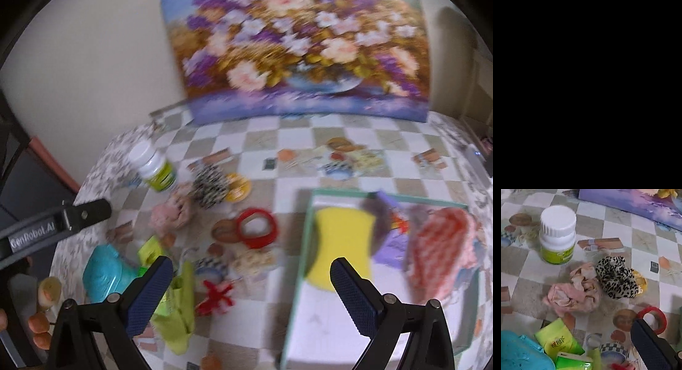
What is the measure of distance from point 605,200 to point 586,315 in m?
0.28

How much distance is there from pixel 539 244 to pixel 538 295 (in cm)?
10.6

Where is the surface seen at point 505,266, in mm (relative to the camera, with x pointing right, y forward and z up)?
(-156, 275, 23)

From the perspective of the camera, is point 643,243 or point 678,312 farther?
point 643,243

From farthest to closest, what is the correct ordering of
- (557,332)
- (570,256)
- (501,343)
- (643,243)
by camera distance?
(643,243) > (570,256) > (557,332) > (501,343)

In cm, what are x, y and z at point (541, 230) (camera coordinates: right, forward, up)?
(-6.9, 22.4, 7.0)

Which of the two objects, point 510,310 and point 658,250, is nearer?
point 510,310

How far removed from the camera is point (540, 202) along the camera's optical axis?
363 mm

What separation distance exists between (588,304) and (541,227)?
135 millimetres

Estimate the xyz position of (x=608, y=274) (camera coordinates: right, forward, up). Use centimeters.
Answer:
(2.8, 28.2, 0.8)

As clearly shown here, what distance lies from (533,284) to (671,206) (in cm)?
37.7

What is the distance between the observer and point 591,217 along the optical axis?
367 millimetres

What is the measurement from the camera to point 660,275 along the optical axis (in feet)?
1.09

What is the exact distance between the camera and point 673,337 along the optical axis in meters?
0.28

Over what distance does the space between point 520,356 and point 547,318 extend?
10.8 cm

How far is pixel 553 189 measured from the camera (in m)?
0.39

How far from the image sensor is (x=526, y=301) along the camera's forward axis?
0.845 feet

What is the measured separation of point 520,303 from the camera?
254mm

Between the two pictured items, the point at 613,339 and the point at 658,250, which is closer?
the point at 613,339

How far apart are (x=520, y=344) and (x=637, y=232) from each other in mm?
334

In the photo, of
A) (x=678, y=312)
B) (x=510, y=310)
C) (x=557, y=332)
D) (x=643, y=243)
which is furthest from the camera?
(x=643, y=243)

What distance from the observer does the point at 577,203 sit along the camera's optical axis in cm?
38.2

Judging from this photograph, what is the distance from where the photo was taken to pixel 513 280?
0.879 ft
